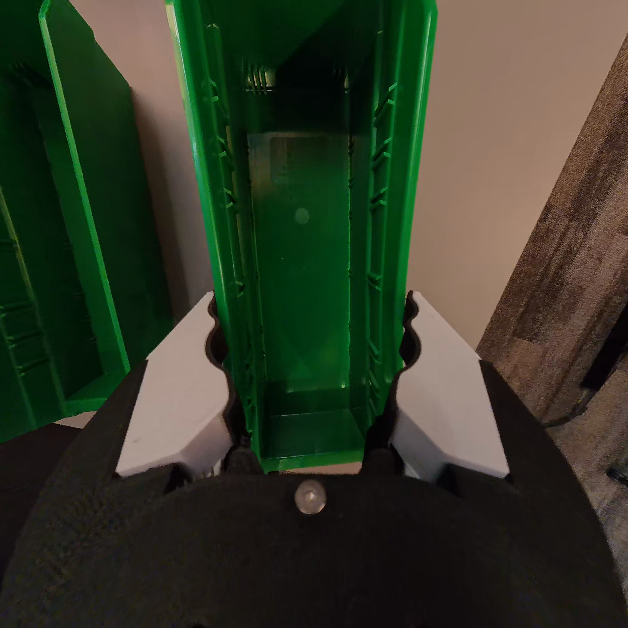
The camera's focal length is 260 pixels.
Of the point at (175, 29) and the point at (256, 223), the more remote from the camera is the point at (256, 223).
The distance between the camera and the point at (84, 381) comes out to 25.6 centimetres.
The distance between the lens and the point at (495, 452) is 6.1 centimetres.
